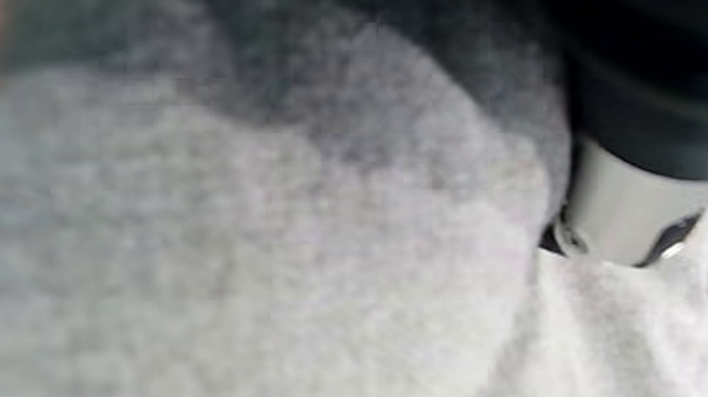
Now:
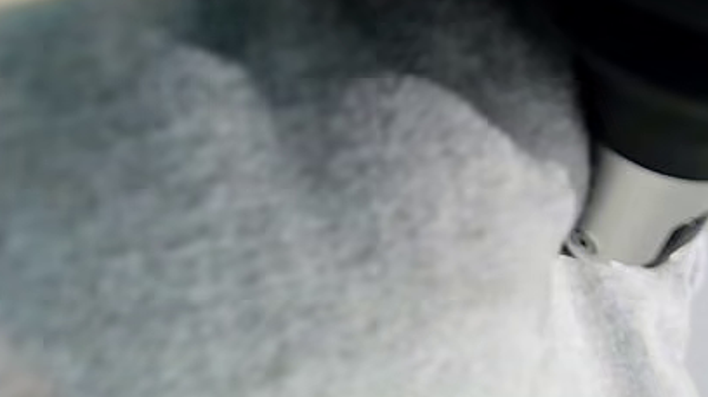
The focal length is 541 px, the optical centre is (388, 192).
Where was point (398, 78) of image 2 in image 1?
moved
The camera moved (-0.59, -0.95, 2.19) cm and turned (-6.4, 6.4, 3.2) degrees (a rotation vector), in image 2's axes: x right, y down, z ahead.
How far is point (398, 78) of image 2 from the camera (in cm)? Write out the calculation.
In image 1: it moved, so can't triangulate
Depth by eye ≈ 7.2 cm
